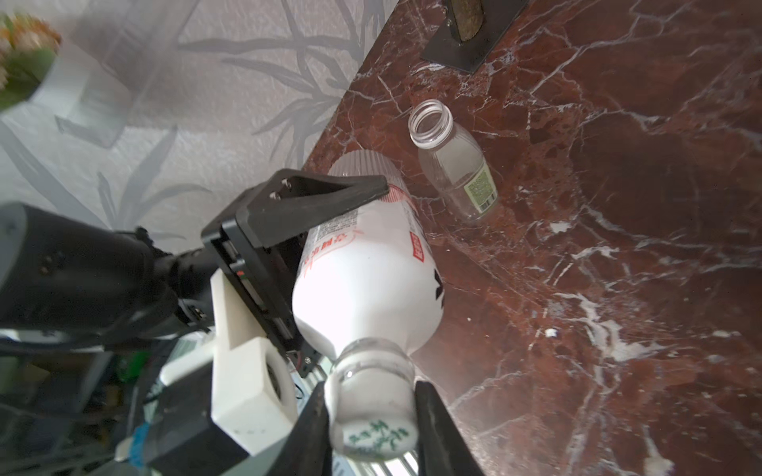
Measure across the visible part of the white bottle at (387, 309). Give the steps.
Real span ≈ 6.8 cm
Opposite edges: (293, 291), (440, 320)
Apparent span = sqrt((440 - 293)^2 + (320 - 291)^2) = 150 px
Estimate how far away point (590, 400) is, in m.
0.279
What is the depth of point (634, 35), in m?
0.347
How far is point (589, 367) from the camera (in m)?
0.286
